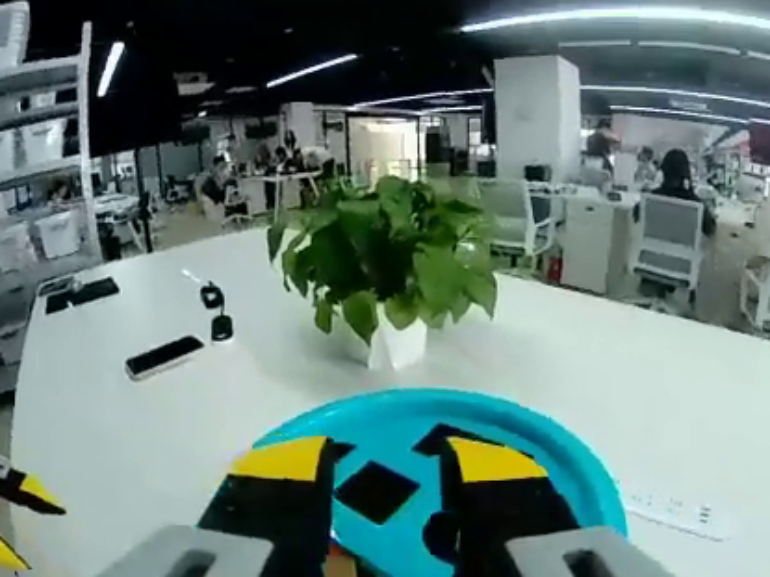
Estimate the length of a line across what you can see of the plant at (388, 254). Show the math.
Actual span ≈ 32.0 cm
Edges: (284, 275), (483, 236)
Span in the image = √((483 − 284)² + (275 − 236)²) = 203 px
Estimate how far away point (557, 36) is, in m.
3.99
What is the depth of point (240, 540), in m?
0.05
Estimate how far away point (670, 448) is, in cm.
36.9
